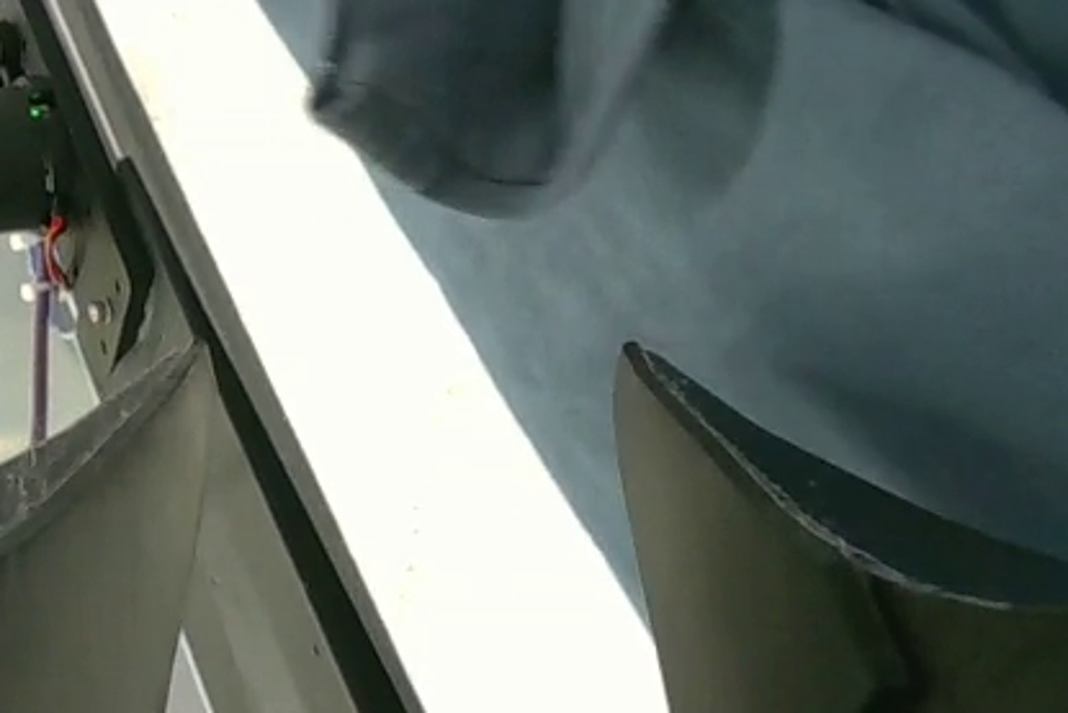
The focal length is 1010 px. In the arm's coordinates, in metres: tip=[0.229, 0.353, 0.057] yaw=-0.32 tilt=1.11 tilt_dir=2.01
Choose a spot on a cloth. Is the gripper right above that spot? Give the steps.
Cloth: at (896, 217)
Going straight down, the gripper lands at: (627, 328)
Offset right in the picture ~ 0.049 m
Offset up in the picture ~ 0.026 m
Picture right, in the arm's axes = (cos(yaw), sin(yaw)) = (cos(-0.32), sin(-0.32)) = (0.949, -0.315)
Picture up, in the arm's axes = (-sin(yaw), cos(yaw)) = (0.315, 0.949)
Move = offset right * picture right + offset up * picture up = 0.049 * (0.949, -0.315) + 0.026 * (0.315, 0.949) = (0.055, 0.009) m
Goal = tip + move = (0.229, 0.353) + (0.055, 0.009) = (0.284, 0.362) m
Distance to move = sqrt(0.055**2 + 0.009**2) = 0.056 m
Lined up (within 0.02 m)? 0.056 >= 0.02, so no
